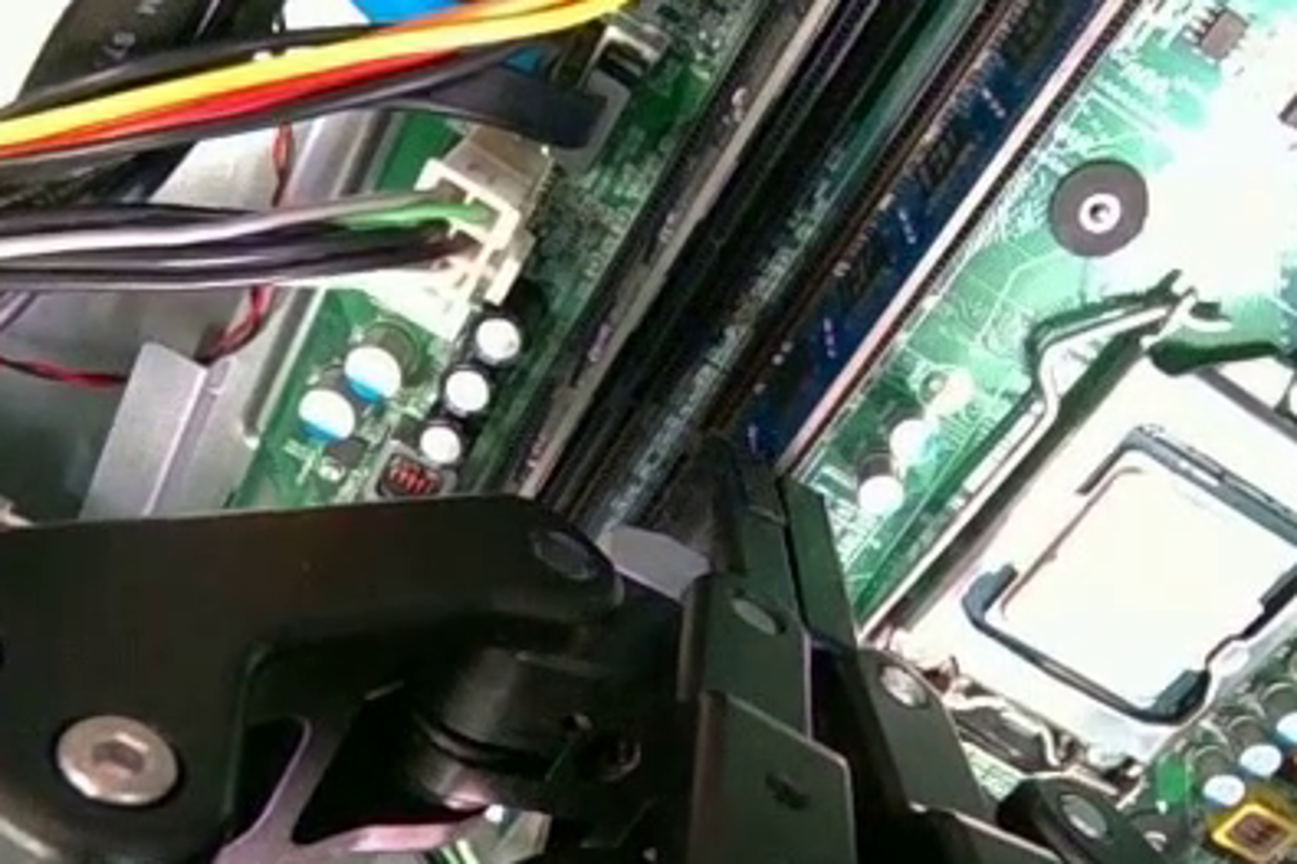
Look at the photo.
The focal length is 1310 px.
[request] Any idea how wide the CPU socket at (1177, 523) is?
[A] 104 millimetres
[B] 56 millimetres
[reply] B
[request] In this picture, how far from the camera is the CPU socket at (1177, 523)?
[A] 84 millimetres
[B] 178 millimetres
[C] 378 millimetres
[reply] B
